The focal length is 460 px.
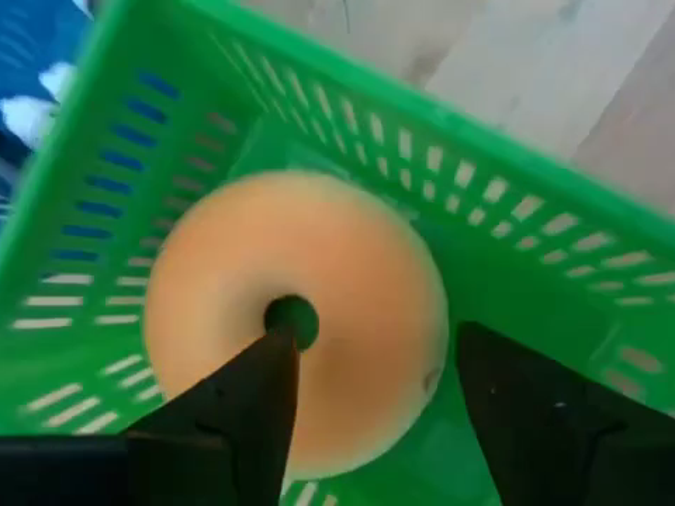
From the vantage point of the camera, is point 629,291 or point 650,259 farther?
point 629,291

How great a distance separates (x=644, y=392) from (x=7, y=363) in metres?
0.169

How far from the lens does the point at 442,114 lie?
0.269ft

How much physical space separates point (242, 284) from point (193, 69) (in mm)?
57

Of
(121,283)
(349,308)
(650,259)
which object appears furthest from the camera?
(121,283)

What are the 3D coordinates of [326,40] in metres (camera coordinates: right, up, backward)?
(-0.003, 0.068, -0.146)

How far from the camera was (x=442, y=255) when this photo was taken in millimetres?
136

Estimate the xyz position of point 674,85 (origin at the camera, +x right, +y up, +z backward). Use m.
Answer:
(0.091, 0.045, -0.123)

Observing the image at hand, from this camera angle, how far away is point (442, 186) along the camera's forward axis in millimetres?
110

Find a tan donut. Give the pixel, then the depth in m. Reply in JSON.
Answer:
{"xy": [331, 255], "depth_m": 0.107}

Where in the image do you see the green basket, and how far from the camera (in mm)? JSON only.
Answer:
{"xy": [556, 239], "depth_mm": 103}

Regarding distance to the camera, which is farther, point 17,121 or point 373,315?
point 17,121

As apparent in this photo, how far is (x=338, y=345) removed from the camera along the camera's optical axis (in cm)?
10.6

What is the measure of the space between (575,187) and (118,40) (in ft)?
0.317

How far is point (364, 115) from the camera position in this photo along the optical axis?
96 millimetres

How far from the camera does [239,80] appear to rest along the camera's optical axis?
12.2 centimetres

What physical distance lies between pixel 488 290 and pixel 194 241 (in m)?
0.083

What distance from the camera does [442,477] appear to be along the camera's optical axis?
134 mm

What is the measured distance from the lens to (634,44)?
0.125 meters
